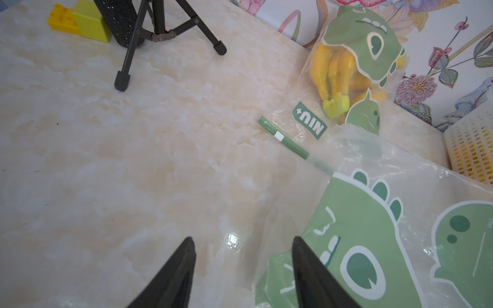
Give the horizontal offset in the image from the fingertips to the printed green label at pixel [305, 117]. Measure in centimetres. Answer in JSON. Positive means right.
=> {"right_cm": 9.5}
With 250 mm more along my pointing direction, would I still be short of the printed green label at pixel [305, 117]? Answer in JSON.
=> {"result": false}
